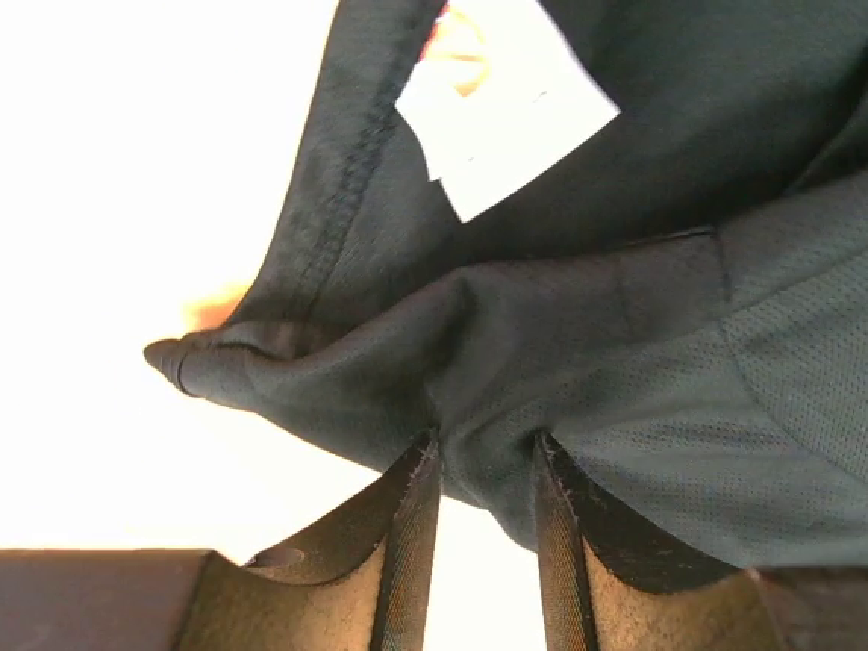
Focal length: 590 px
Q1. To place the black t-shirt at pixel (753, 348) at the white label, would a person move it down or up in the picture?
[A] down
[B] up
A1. [B]

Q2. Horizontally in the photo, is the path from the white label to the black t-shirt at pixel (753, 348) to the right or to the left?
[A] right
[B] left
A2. [A]

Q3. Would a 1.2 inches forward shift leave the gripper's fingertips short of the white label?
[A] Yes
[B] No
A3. [B]

